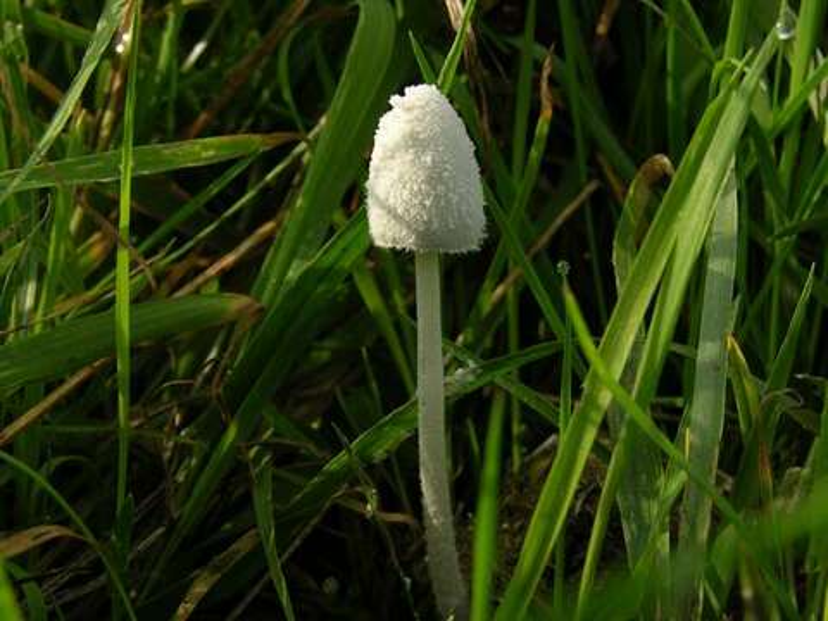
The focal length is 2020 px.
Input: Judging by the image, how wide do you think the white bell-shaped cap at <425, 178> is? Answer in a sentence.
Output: I'd say 0.018m.
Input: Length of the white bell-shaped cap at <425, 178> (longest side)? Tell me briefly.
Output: around 0.026m
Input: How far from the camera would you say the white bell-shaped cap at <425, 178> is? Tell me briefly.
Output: 0.320m or so.
